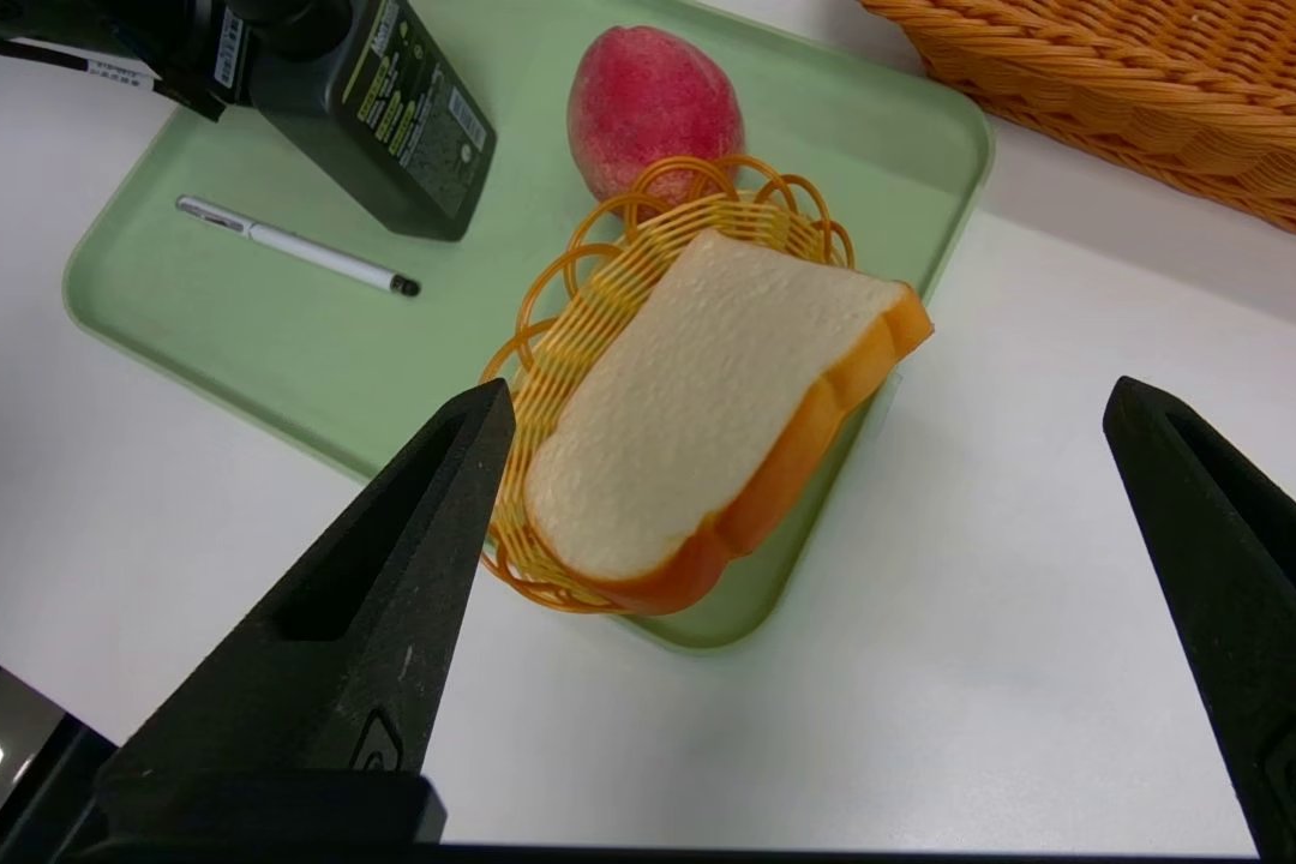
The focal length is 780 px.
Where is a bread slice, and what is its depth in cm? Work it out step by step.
Location: (767, 337)
Edge pixels: (577, 578), (826, 267)
Span in pixels = √((826 - 577)² + (578 - 267)²) = 398 px
Physical span ≈ 12.8 cm
Distance = focal length · physical span / span in pixels = 780 · 12.8 / 398 = 25.1 cm
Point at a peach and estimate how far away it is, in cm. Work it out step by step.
Location: (651, 100)
Edge pixels: (568, 127), (724, 73)
Span in pixels = √((724 - 568)² + (127 - 73)²) = 165 px
Physical span ≈ 6.5 cm
Distance = focal length · physical span / span in pixels = 780 · 6.5 / 165 = 30.7 cm
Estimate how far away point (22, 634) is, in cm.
34.0
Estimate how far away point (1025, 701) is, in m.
0.286
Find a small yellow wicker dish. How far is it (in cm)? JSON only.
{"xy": [555, 349], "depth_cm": 29.8}
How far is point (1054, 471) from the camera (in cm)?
30.7
